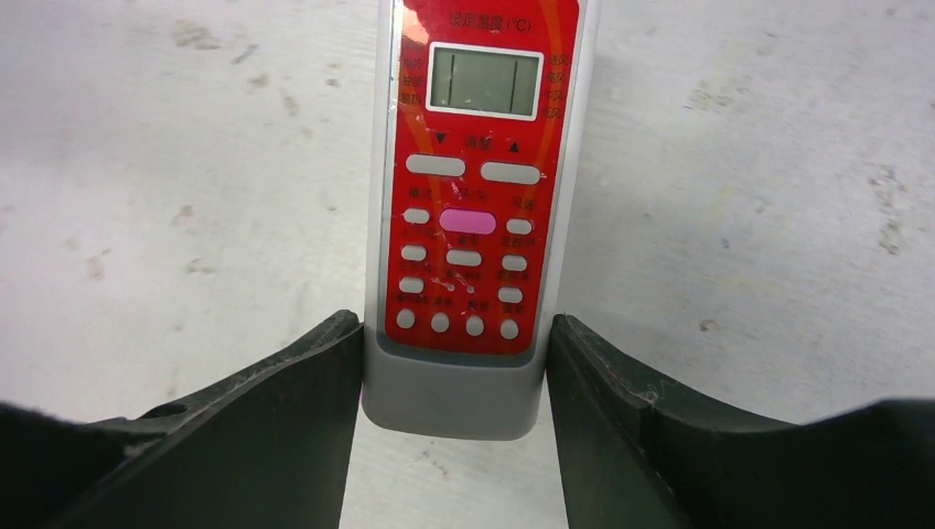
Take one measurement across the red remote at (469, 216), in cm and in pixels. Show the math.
Physical size ~ 5.2 cm
Edge pixels: (369, 211), (568, 221)
Apparent size = sqrt((568 - 369)**2 + (221 - 211)**2) = 199 px
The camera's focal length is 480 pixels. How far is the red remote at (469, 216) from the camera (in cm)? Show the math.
Depth = focal length * physical size / apparent size = 480 * 5.2 / 199 = 12.5 cm
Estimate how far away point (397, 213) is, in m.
0.123
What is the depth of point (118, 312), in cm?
23.4
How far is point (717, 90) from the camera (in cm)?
16.3
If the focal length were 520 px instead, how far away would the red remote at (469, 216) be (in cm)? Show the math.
Depth = focal length * physical size / apparent size = 520 * 5.2 / 199 = 13.6 cm
